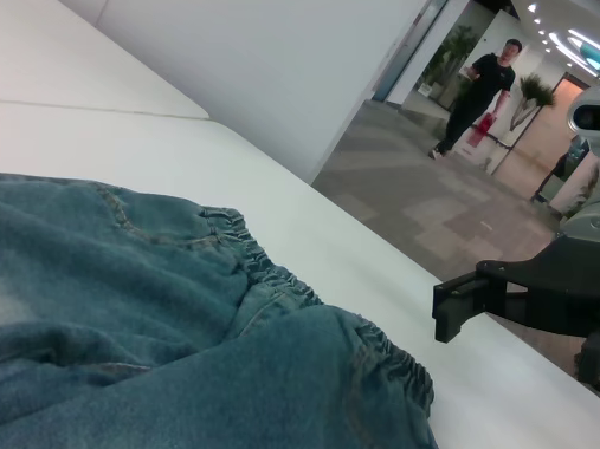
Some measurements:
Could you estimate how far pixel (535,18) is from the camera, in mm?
Looks like 5681 mm.
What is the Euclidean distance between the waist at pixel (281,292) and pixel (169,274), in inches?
Looks like 3.9 in.
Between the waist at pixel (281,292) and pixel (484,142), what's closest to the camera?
The waist at pixel (281,292) is closer to the camera.
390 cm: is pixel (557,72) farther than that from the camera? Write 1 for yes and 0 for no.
1
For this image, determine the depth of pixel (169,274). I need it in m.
Estimated at 0.434 m.
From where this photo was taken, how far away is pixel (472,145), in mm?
It's about 5986 mm away.
